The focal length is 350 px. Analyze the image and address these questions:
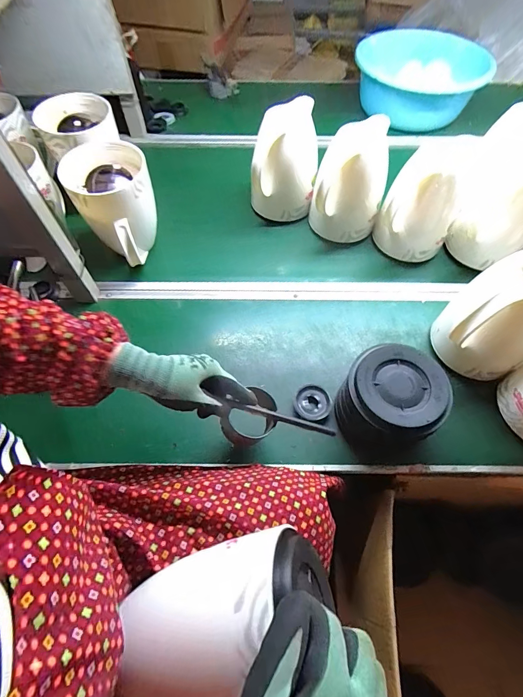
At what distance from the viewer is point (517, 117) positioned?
72.7 centimetres

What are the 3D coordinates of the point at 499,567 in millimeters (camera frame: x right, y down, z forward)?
(522, 480, 761)

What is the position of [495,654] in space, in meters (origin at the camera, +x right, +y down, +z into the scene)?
(0.513, 0.672, 0.764)

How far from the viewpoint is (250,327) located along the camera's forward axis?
27.59 inches

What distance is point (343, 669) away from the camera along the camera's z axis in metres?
0.223

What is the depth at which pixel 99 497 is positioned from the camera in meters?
0.415

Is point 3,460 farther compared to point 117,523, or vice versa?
point 117,523

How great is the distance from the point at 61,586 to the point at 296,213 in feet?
2.567

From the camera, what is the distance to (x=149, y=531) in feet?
1.331

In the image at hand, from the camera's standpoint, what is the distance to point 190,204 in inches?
34.46

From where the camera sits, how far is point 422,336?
27.61 inches

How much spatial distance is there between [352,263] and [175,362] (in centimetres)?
52.8

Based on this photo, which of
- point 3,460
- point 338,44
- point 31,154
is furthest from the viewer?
point 338,44

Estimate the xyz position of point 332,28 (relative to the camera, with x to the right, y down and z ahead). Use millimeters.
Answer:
(421, -1899, 2066)

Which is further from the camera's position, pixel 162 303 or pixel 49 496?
pixel 162 303

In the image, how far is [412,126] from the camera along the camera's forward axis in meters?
1.020

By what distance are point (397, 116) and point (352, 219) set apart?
1.607ft

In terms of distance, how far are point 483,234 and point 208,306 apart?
58.6 centimetres

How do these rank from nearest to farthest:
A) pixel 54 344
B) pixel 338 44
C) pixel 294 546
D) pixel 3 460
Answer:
pixel 3 460, pixel 294 546, pixel 54 344, pixel 338 44

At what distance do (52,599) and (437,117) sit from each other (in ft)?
4.281

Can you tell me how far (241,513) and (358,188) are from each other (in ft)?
2.120

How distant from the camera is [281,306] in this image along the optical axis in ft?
2.390

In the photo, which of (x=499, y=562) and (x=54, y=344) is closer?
(x=54, y=344)
